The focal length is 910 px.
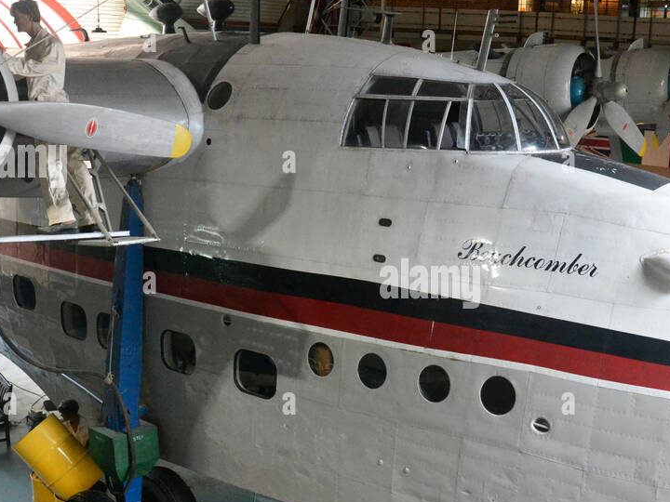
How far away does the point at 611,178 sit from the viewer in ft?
24.5

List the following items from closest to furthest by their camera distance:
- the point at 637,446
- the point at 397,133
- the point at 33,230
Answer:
the point at 637,446 → the point at 397,133 → the point at 33,230

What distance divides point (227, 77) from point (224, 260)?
1826 mm

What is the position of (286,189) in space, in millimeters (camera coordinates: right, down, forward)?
(-429, -549, 8345)

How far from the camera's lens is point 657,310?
6603 millimetres

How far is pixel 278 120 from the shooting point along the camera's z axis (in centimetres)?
852

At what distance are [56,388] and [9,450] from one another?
321 cm

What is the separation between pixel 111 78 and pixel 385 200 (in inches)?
121

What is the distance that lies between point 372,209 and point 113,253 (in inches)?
134

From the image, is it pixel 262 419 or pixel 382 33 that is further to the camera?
pixel 382 33

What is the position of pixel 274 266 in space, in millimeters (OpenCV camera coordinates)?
(-532, 144, 8290)

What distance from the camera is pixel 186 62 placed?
9683mm

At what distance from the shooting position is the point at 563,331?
6820 mm

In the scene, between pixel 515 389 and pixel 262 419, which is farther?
pixel 262 419

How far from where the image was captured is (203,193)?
8918 mm

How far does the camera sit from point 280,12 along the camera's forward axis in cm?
3708

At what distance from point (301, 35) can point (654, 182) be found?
3942 mm

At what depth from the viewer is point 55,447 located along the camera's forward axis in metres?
9.95

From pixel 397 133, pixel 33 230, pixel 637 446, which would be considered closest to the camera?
pixel 637 446

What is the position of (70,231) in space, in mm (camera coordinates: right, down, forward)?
(-2910, -193, 10484)

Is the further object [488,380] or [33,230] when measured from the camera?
[33,230]

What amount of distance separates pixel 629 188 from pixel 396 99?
7.06ft

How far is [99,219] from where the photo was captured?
8.08 meters
